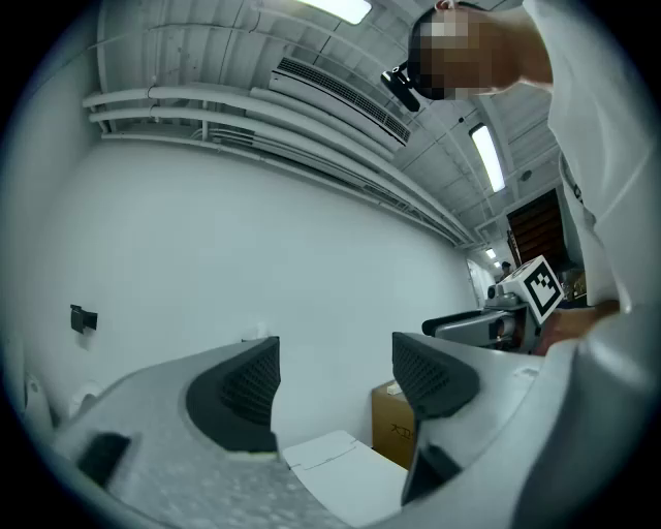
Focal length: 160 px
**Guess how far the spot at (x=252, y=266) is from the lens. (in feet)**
The camera is 3.1 ft from the spot at (x=252, y=266).

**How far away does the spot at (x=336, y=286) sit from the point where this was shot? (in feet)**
Roughly 4.0 ft from the viewpoint.

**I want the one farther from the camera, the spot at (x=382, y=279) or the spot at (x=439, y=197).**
The spot at (x=439, y=197).

